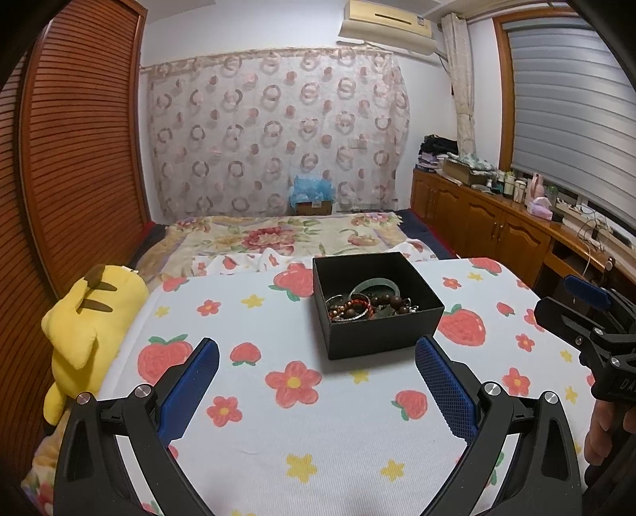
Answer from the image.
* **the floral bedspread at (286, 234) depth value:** 1.233 m.
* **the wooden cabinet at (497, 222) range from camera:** 1.201 m.
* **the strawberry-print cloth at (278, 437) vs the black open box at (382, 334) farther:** The black open box.
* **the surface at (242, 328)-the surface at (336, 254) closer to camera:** The surface at (242, 328).
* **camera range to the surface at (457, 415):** 0.064 m.
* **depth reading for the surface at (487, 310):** 0.306 m.
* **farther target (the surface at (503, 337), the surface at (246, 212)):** The surface at (246, 212).
